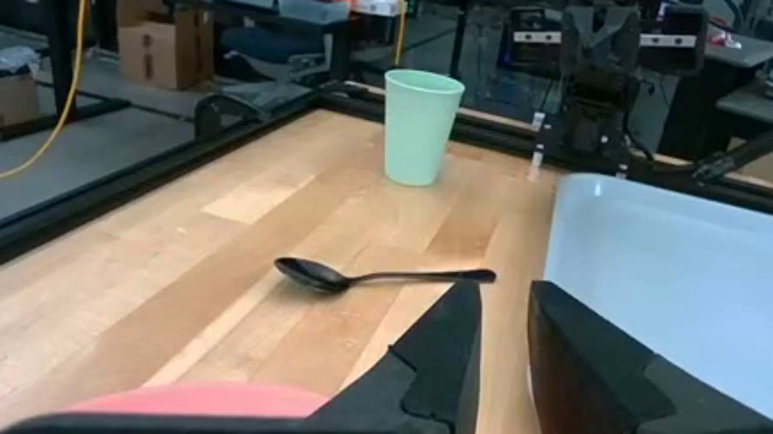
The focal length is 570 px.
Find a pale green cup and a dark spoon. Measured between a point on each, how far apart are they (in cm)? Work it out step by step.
Pale green cup: pixel (422, 94), depth: about 56.5 cm
Dark spoon: pixel (313, 274), depth: about 39.9 cm
Gap across the image: about 17.3 cm
Depth gap = 56.5 - 39.9 = 16.6 cm
Straight-line distance = sqrt(gap across the image^2 + depth gap^2) = sqrt(17.3^2 + 16.6^2) = 24.0 cm
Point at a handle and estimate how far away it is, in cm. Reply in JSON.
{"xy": [431, 274], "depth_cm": 44.8}
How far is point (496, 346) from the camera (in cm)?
38.5
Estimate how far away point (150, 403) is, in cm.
28.2
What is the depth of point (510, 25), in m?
0.592
